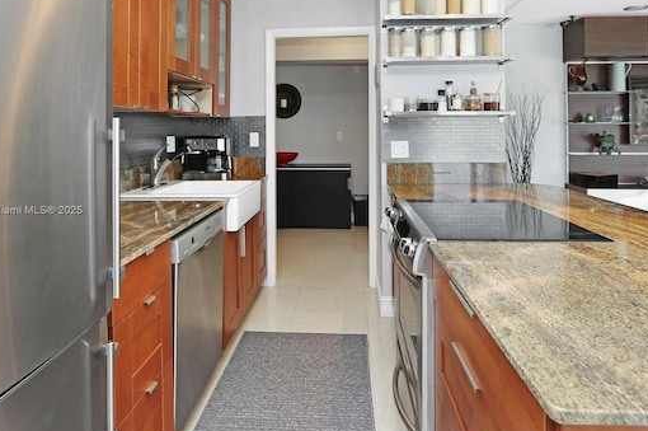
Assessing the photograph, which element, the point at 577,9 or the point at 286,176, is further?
the point at 286,176

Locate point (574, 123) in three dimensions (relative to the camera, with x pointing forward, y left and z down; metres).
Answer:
(4.61, -2.29, -0.84)

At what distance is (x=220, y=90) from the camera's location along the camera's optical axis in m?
3.59

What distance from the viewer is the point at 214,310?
2301mm

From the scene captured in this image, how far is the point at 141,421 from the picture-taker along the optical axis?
1.51m

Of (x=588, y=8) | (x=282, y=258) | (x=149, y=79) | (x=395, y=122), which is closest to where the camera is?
(x=149, y=79)

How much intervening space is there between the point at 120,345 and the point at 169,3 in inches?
74.8

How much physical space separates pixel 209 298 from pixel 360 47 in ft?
14.9

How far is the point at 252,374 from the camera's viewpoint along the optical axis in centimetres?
248

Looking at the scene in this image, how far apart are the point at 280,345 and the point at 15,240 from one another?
2.17 meters

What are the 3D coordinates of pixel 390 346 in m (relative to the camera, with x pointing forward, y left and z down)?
(2.82, -0.37, 0.73)

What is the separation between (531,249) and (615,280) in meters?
0.29

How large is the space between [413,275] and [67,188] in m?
0.98

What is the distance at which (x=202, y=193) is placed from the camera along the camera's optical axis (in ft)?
9.32

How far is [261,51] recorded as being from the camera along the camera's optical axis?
3.80 metres

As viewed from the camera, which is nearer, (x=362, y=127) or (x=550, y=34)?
(x=550, y=34)

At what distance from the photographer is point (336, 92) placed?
24.1ft

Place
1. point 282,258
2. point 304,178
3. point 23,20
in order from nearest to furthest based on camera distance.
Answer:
point 23,20
point 282,258
point 304,178

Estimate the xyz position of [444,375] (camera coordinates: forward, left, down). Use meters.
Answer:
(1.27, -0.30, 0.40)

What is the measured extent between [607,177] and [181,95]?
354 centimetres

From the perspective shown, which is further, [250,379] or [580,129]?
[580,129]

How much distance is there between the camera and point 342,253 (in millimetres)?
5233

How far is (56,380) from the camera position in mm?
965
